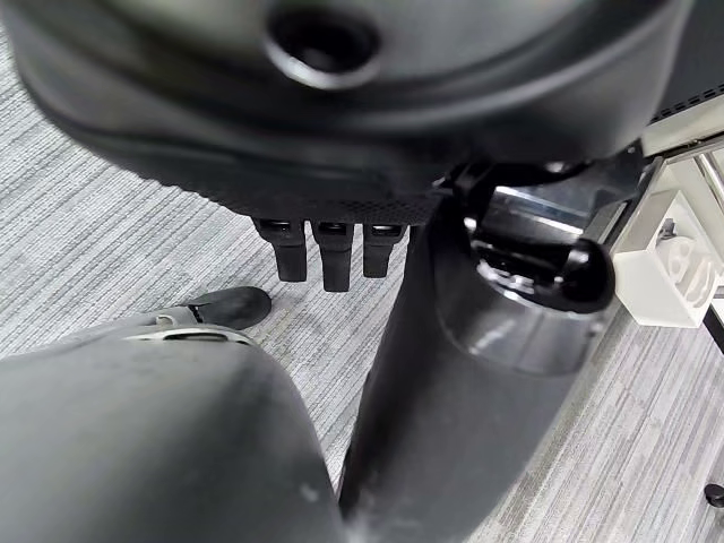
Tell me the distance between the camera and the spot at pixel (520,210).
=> 0.061 metres.
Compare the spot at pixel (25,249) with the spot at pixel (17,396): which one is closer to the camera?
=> The spot at pixel (17,396).
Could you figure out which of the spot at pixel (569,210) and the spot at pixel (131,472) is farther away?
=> The spot at pixel (131,472).
